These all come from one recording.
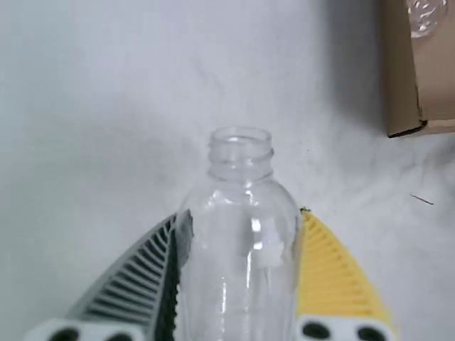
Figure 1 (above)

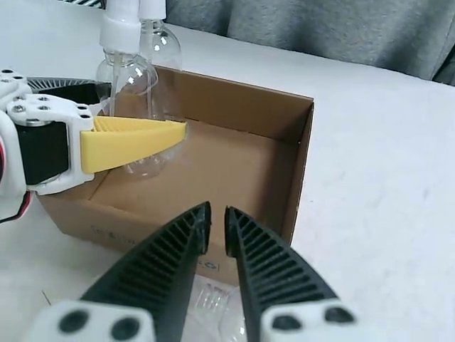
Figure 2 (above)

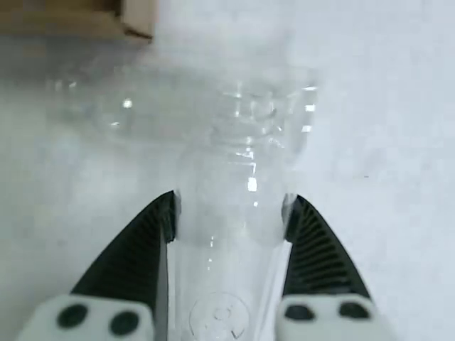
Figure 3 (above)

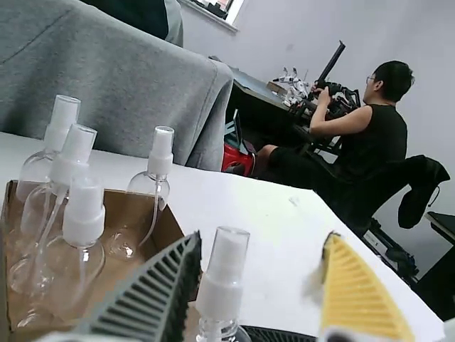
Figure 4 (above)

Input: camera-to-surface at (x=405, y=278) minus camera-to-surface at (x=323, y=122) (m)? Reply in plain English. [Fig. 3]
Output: Around 0.025 m deeper.
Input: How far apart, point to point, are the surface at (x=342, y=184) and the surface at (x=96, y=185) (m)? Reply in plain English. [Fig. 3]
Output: Just about 0.132 m.
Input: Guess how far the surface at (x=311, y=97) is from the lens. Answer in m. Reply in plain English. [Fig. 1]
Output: Somewhere near 0.231 m.
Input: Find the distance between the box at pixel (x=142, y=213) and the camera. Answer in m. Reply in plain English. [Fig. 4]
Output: About 0.336 m.
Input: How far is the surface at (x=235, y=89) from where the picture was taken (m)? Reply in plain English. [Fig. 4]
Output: The depth is 1.631 m.
